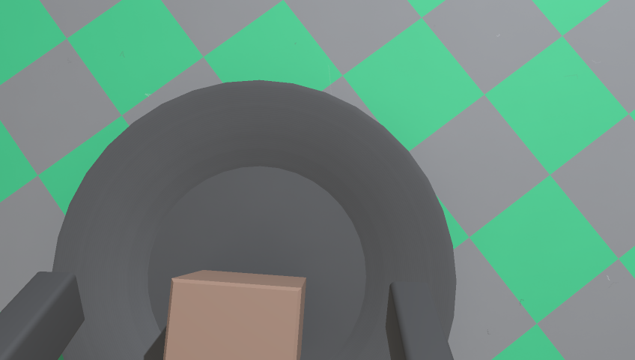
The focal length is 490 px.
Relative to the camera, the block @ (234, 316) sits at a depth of 19 cm.
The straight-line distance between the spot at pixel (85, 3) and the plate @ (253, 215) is 15 cm.
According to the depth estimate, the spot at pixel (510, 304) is 25 cm from the camera.
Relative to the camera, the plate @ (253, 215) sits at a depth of 25 cm.
